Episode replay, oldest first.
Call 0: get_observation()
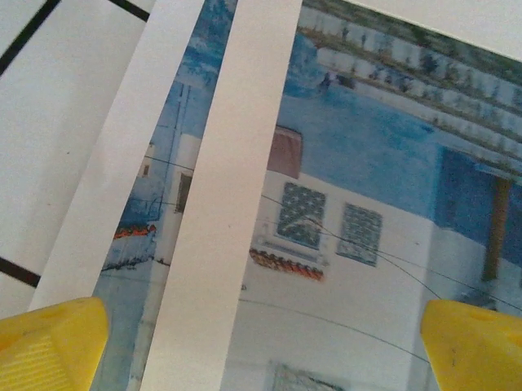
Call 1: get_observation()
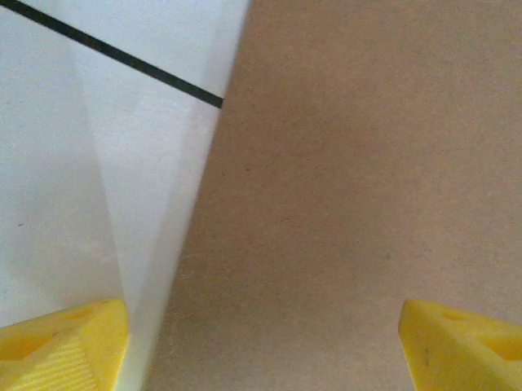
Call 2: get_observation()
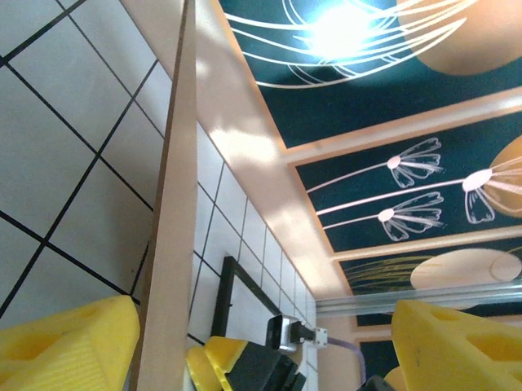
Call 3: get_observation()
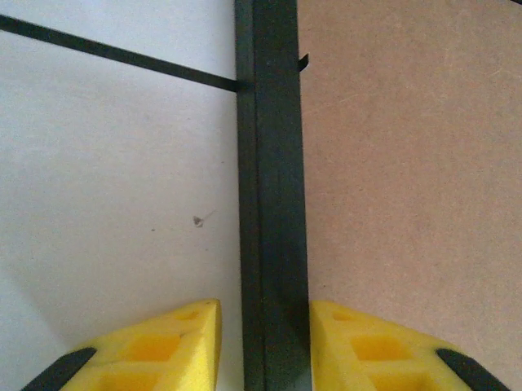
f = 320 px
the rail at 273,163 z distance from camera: 9.1 centimetres
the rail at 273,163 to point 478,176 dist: 11.4 centimetres
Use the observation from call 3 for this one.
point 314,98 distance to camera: 11.4 centimetres
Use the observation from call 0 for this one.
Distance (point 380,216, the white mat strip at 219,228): 6.3 centimetres
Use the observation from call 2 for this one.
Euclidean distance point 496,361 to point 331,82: 44.2 centimetres
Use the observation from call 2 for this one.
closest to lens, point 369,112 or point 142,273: point 142,273
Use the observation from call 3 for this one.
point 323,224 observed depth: 11.1 centimetres
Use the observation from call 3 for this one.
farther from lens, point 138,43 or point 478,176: point 478,176
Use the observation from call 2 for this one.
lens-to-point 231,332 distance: 47.0 centimetres
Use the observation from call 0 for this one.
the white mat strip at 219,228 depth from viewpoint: 11.5 centimetres
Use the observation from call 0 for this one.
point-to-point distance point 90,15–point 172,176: 6.7 centimetres
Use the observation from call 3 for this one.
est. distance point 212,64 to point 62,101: 4.3 centimetres
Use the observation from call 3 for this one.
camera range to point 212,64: 10.0 centimetres
